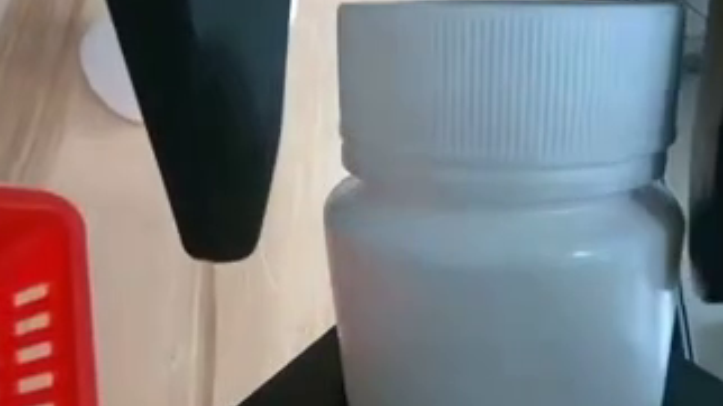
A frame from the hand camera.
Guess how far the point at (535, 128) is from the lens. 0.065m
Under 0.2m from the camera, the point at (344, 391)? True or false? True
